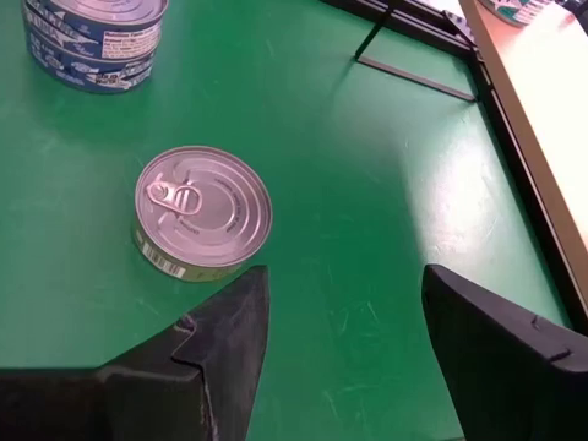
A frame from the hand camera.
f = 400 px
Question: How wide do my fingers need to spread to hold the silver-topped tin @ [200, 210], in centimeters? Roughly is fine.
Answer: 8 centimeters

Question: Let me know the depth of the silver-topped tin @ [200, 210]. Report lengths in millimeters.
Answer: 247 millimeters

